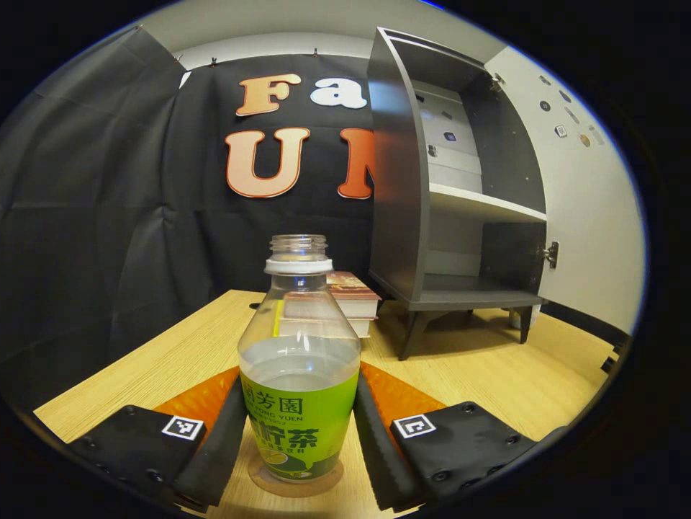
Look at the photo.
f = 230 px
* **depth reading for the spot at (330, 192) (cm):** 75.7
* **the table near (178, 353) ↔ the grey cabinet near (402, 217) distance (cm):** 50.7
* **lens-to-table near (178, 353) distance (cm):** 30.2
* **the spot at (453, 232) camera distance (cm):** 62.5
